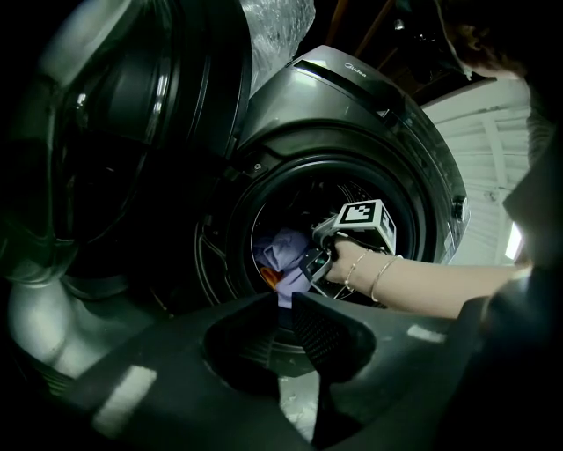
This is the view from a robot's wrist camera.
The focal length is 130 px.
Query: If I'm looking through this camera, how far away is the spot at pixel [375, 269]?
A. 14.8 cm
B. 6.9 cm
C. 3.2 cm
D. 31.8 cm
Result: A. 14.8 cm
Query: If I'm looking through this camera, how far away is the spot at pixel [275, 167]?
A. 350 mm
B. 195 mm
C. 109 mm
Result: B. 195 mm
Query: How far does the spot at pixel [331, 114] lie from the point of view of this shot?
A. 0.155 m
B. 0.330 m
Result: A. 0.155 m
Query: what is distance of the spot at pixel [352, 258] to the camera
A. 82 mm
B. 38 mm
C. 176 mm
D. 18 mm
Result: C. 176 mm
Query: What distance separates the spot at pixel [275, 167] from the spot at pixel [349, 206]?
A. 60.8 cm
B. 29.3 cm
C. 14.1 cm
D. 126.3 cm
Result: C. 14.1 cm
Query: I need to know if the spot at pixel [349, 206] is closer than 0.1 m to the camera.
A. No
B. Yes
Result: A. No
